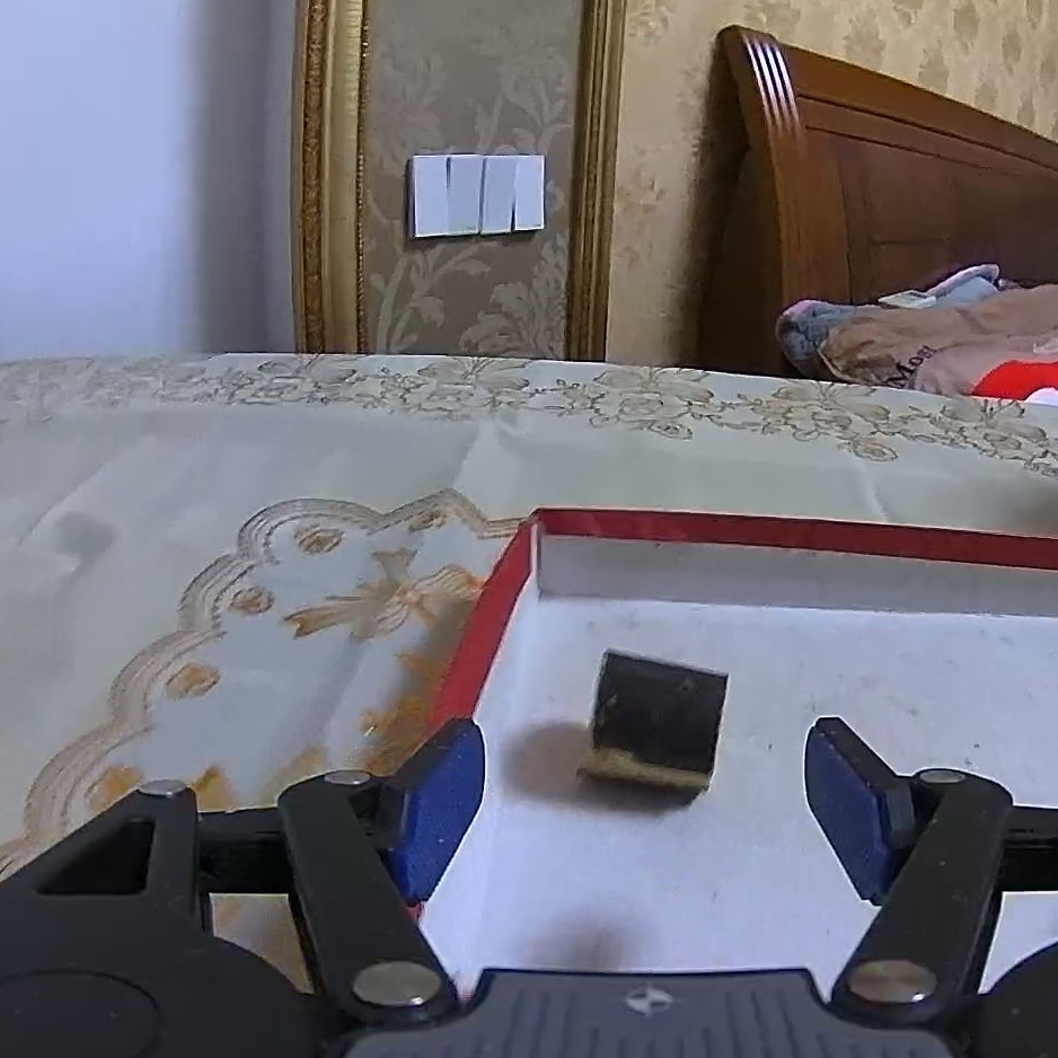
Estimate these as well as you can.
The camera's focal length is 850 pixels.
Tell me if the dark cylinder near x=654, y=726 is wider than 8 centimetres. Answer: Nope.
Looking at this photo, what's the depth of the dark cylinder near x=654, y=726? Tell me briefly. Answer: 21.3 centimetres or so.
